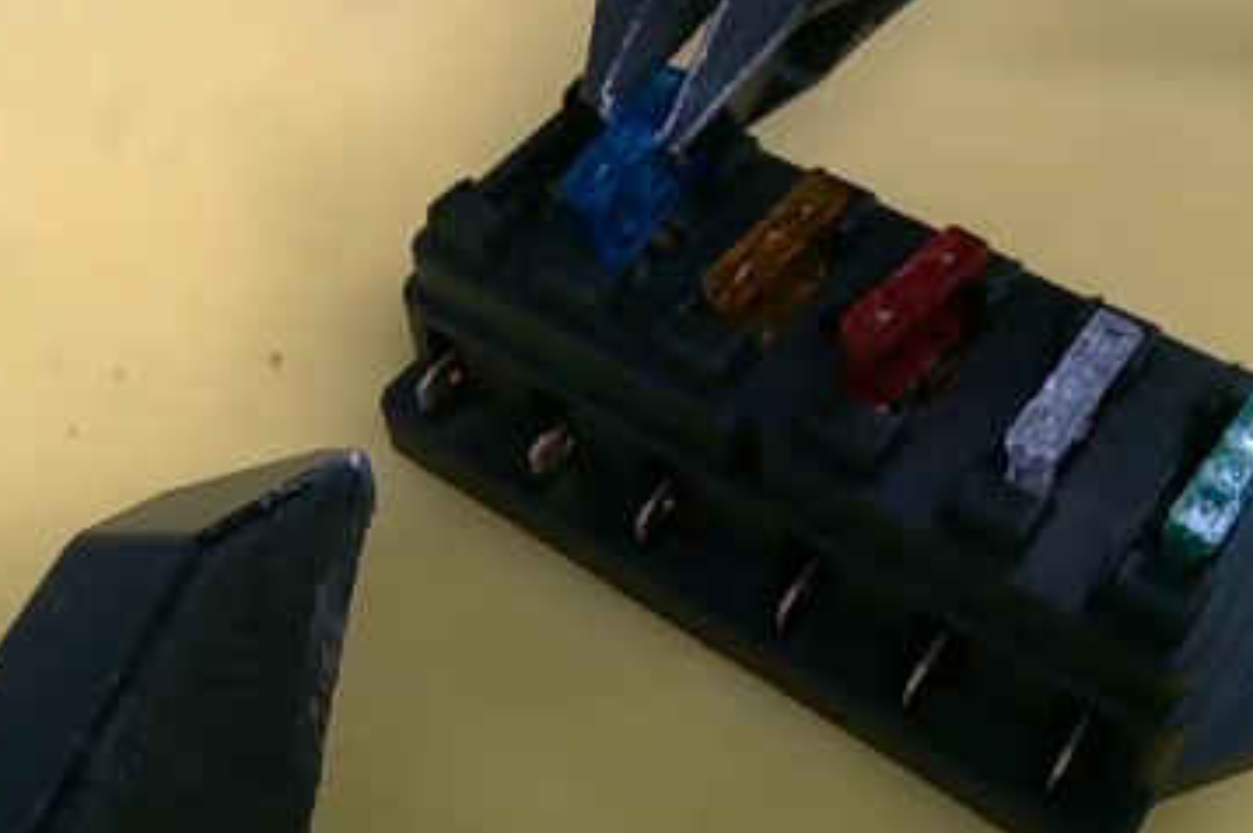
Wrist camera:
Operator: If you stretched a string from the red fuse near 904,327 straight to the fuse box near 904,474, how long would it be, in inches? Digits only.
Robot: 0.6
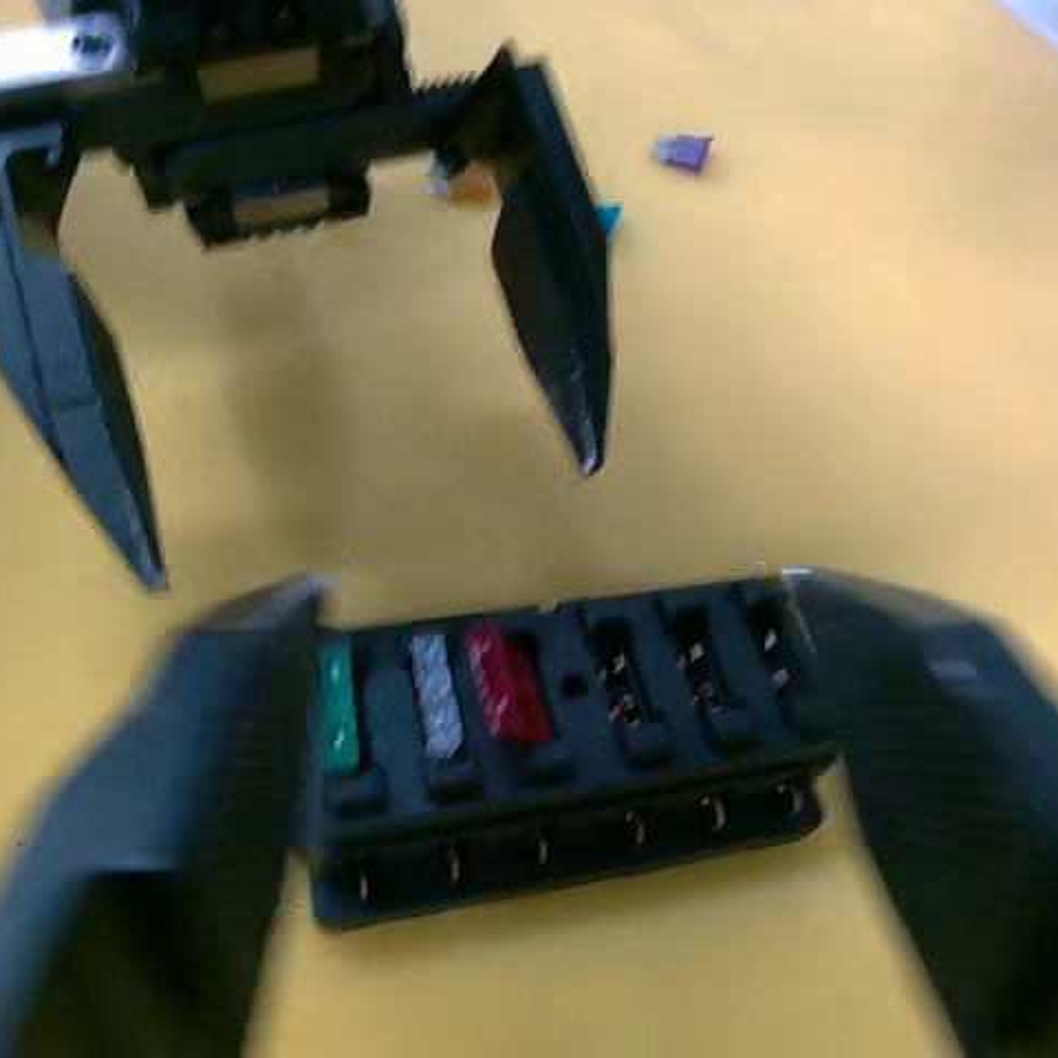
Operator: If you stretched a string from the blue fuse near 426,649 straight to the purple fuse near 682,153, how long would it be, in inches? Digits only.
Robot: 8.6
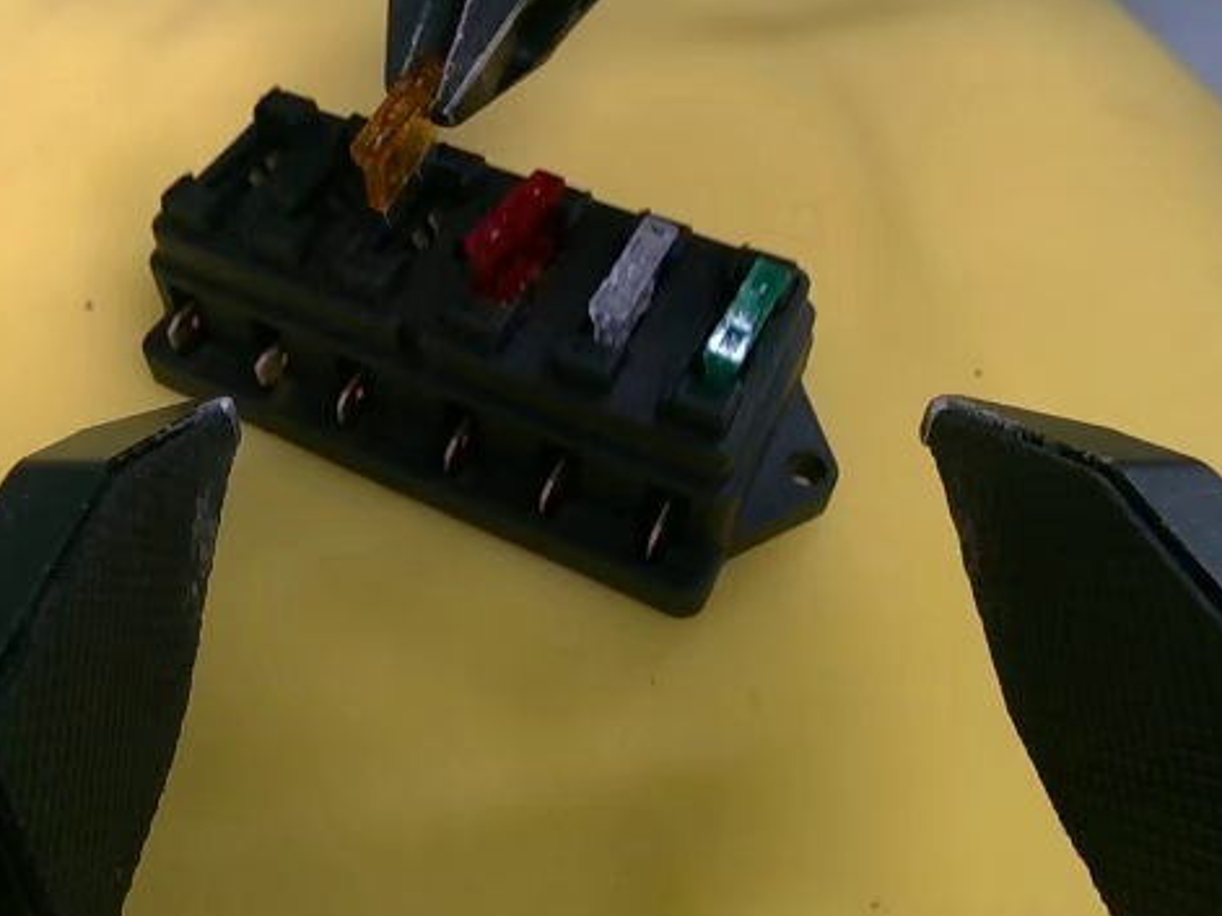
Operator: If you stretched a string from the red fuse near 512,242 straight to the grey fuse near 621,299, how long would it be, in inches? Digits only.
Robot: 0.7
